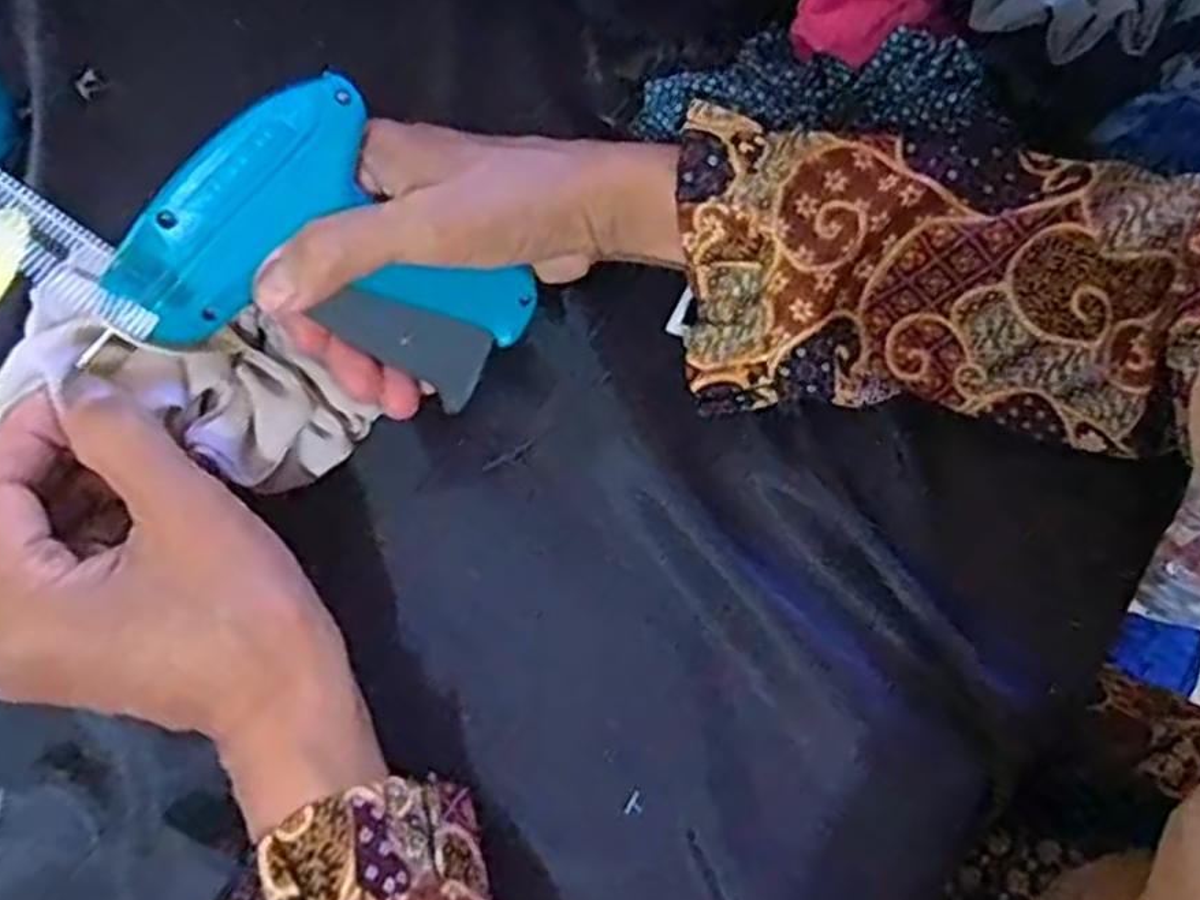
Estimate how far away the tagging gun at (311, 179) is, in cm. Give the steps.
Opposite edges: (201, 146), (464, 409)
Real size ~ 13.1 cm
Apparent size = sqrt((464 - 201)**2 + (409 - 146)**2) = 372 px
Focal length ~ 960 px
Distance from the camera = focal length * real size / apparent size = 960 * 13.1 / 372 = 33.8 cm
